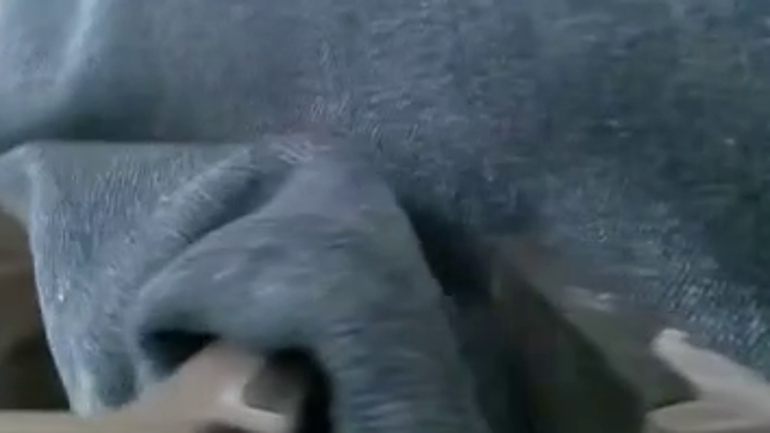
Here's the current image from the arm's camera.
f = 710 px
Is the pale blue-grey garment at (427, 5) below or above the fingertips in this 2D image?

The pale blue-grey garment at (427, 5) appears above the fingertips in the 2D image.

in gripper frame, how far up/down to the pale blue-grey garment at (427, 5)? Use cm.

Move 3.7 centimetres up.

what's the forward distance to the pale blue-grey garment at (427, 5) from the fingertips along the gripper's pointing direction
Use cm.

2.5 centimetres ahead.

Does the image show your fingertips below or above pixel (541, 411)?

In the image, the fingertips are above pixel (541, 411).

